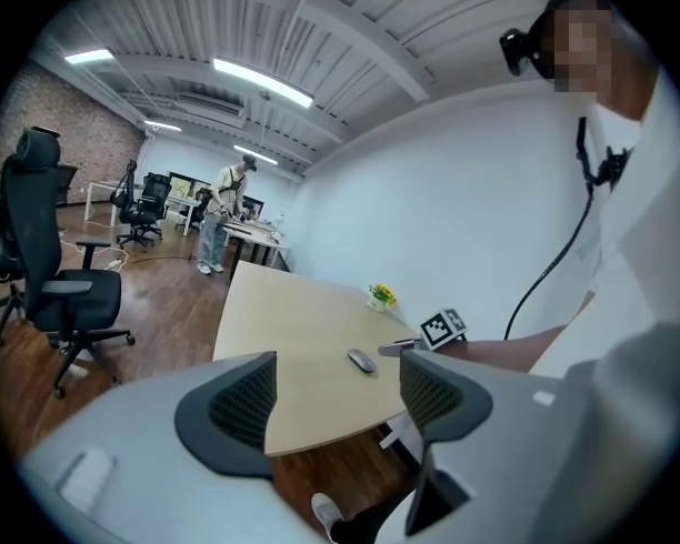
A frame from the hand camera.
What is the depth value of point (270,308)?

0.663 meters

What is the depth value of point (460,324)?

0.303 meters

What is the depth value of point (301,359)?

0.460 meters

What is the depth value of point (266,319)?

0.580 meters

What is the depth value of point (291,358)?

0.449 meters

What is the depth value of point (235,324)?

0.476 meters

